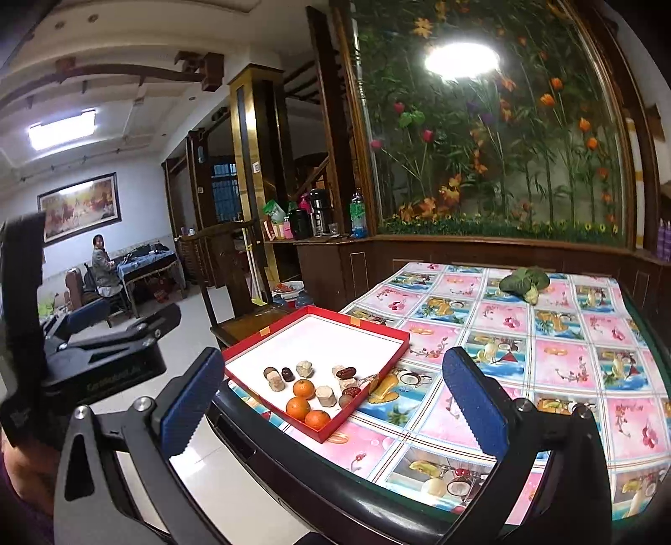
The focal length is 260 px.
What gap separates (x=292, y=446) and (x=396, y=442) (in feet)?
0.42

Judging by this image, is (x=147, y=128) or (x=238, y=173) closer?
(x=238, y=173)

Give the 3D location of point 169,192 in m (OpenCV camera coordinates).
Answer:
(-3.186, -1.640, 4.127)

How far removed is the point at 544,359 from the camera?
1.045ft

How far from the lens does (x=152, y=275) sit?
11.064 ft

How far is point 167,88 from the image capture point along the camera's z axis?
2.10m

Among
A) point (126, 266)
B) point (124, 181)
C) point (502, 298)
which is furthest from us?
point (124, 181)

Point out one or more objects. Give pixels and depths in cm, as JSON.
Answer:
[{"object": "counter", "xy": [545, 356], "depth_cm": 32.2}, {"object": "shallow red cardboard box", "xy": [373, 325], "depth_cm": 50.1}]

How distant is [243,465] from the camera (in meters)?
0.29

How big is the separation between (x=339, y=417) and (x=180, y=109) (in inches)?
167.06

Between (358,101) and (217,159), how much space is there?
4.17m

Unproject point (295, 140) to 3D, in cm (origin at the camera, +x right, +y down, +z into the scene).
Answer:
(-78.2, -289.7, 491.5)

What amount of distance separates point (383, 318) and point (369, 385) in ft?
0.84

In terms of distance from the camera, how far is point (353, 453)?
0.26m

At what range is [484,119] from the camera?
109.3 centimetres

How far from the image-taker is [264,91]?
1995mm

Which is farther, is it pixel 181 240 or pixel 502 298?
pixel 181 240

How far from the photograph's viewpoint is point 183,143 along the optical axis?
335.5cm
